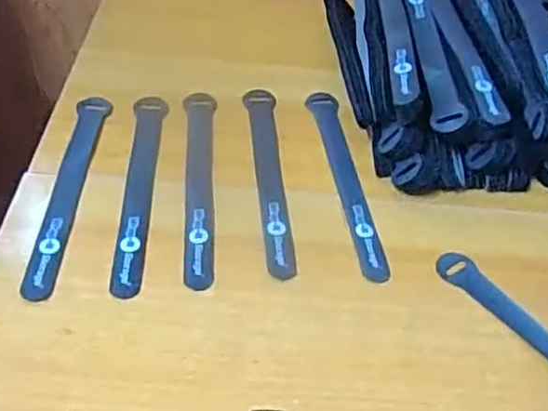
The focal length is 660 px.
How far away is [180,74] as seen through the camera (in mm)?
574

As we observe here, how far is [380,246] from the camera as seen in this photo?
0.462m

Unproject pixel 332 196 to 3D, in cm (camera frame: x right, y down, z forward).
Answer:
(4.4, -0.7, 49.3)

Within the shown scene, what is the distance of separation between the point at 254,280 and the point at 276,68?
0.764ft

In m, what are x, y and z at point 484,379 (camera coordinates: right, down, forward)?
(0.127, 0.105, 0.399)

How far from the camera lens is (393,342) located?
1.352 ft

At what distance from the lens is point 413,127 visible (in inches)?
19.10

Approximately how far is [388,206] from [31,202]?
0.257 metres

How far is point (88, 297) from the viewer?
420 mm

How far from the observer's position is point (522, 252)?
473mm

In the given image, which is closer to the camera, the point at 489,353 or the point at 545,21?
the point at 489,353

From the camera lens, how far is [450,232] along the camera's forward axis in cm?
47.8

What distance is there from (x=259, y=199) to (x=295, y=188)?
3.0 cm

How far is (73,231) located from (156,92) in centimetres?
16.1

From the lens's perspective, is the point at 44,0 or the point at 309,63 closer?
the point at 309,63

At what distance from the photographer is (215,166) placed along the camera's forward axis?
50.6 centimetres

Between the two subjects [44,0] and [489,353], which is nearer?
[489,353]

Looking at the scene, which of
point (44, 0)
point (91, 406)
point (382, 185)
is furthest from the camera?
point (44, 0)

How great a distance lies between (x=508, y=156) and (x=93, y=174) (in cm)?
30.7

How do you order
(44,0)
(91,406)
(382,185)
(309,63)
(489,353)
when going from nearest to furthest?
(91,406) < (489,353) < (382,185) < (309,63) < (44,0)

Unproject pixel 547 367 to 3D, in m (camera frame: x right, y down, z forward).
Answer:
(0.168, 0.100, 0.405)

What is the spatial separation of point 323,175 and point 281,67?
0.136 metres

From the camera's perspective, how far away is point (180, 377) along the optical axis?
0.387 m
